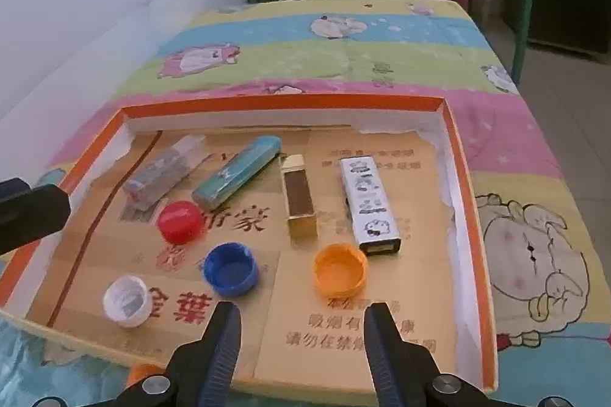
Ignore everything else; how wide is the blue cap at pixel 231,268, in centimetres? approx. 3 cm
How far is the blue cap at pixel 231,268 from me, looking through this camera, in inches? approx. 8 in
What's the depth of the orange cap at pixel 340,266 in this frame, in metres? approx. 0.21 m
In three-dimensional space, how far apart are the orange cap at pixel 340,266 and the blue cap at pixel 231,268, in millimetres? approx. 64 mm
